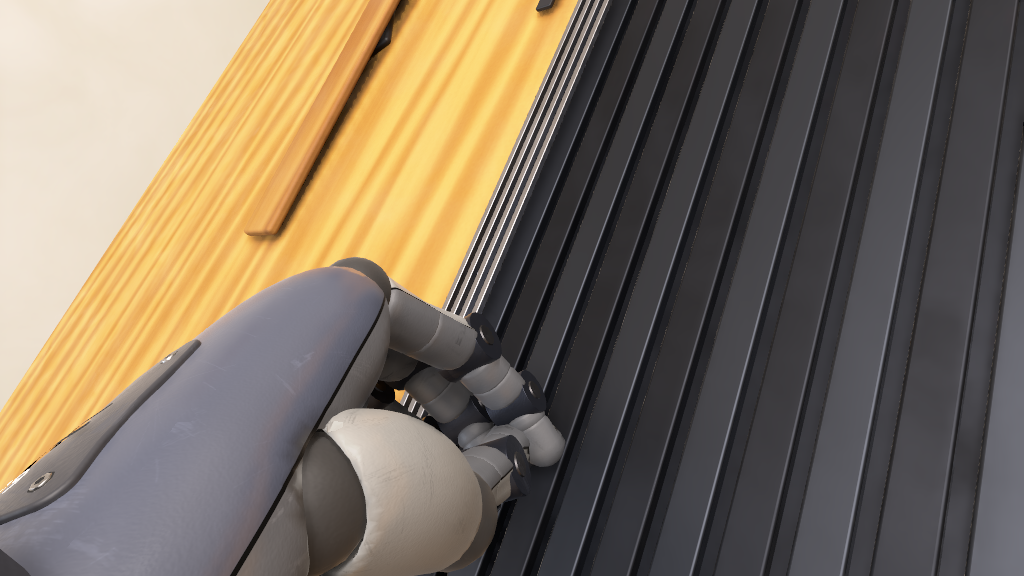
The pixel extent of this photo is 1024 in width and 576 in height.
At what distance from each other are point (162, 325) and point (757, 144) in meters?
0.474

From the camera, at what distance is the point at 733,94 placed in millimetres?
231

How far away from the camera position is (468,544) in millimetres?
124

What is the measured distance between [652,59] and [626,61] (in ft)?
0.046

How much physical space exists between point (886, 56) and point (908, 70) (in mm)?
15

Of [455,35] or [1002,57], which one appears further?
[455,35]

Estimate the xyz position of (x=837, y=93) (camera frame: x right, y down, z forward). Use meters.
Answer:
(0.107, -0.064, 0.199)

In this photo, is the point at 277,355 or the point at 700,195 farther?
the point at 700,195

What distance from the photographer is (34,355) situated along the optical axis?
1.480 m

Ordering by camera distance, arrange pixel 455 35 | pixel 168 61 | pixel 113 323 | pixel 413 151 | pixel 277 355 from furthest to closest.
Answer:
pixel 168 61 → pixel 113 323 → pixel 455 35 → pixel 413 151 → pixel 277 355

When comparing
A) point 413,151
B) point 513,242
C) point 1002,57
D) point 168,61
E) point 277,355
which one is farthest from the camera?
point 168,61

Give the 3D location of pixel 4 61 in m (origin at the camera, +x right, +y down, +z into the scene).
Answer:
(-1.166, -0.521, 1.397)

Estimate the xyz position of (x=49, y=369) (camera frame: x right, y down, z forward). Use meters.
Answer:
(-0.468, 0.083, 0.616)

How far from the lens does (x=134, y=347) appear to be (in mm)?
508

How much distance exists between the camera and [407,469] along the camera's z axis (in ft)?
0.328

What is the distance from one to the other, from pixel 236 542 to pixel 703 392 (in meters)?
0.136

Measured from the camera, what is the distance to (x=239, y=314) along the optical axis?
114mm

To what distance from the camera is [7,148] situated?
1413 mm

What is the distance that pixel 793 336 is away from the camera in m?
0.170

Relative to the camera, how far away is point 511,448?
0.547 ft

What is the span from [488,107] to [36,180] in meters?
1.578

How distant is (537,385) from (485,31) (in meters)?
0.297

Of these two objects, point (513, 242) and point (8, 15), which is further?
point (8, 15)
